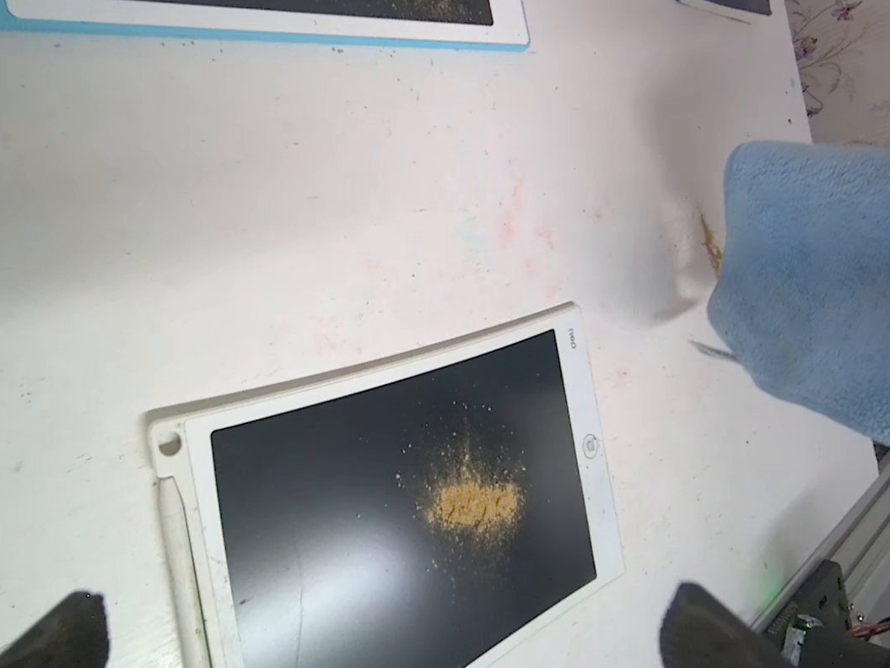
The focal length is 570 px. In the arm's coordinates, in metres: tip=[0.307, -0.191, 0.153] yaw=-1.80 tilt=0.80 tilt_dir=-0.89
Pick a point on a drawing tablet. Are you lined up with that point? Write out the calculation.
Drawing tablet: at (399, 517)
Where the gripper would land if lowered straight down: (184, 480)
Offset right in the picture ≈ 0.099 m
Offset up in the picture ≈ -0.025 m
Picture right, in the arm's axes = (cos(yaw), sin(yaw)) = (cos(-1.80), sin(-1.80)) = (-0.227, -0.974)
Picture up, in the arm's axes = (-sin(yaw), cos(yaw)) = (0.974, -0.227)
Move = offset right × picture right + offset up × picture up = 0.099 × (-0.227, -0.974) + (-0.025) × (0.974, -0.227) = (-0.047, -0.091) m
Target = tip + move = (0.307, -0.191) + (-0.047, -0.091) = (0.260, -0.282) m
Length of the move = √((-0.047)² + (-0.091)²) = 0.102 m
Lined up (within 0.02 m)? 0.102 ≥ 0.02, so no
